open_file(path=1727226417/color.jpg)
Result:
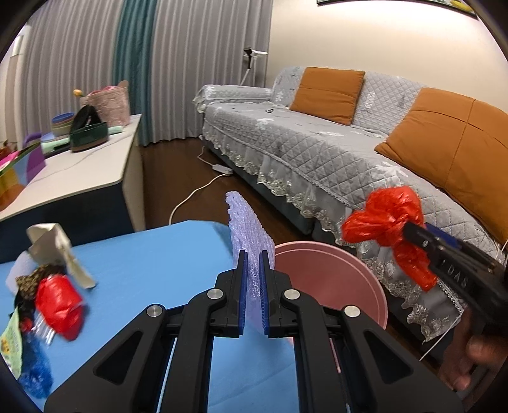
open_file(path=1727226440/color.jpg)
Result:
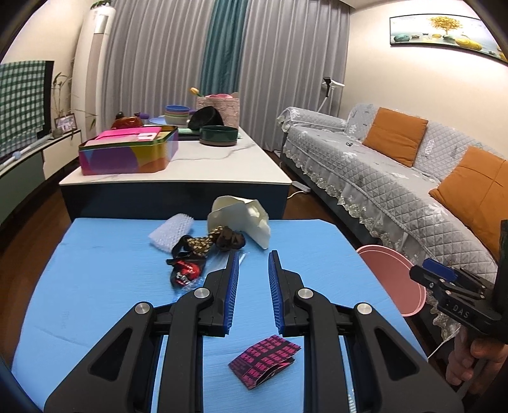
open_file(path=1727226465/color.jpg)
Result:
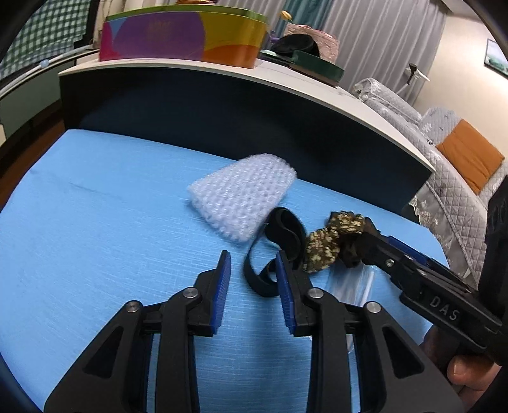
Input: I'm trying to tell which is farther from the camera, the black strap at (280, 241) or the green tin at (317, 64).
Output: the green tin
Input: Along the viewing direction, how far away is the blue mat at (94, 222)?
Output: 4.8 inches
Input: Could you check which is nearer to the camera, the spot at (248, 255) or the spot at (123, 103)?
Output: the spot at (248, 255)
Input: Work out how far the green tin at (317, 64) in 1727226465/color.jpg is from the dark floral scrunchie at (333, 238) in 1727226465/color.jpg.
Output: 17.5 inches
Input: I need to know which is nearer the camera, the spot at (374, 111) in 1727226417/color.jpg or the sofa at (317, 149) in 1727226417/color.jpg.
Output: the sofa at (317, 149) in 1727226417/color.jpg
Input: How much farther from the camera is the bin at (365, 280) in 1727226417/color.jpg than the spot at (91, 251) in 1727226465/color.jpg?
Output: 7.8 inches
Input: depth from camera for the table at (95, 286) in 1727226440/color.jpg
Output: 8.9 inches
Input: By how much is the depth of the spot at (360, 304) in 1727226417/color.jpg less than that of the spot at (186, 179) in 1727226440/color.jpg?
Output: 3.4 inches
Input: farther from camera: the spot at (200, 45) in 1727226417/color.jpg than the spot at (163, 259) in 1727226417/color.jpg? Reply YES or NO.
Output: YES
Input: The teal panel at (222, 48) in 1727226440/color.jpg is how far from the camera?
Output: 61.3 inches
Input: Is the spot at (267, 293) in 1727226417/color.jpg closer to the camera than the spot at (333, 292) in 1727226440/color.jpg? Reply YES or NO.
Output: YES
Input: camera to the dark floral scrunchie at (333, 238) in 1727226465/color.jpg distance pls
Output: 5.4 inches
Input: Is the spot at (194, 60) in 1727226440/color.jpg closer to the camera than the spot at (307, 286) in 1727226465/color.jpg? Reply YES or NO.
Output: NO
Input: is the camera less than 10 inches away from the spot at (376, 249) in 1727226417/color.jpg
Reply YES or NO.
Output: NO
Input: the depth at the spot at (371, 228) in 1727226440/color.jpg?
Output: 29.9 inches
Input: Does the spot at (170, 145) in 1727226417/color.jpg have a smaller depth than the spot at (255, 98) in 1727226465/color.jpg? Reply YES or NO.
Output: NO
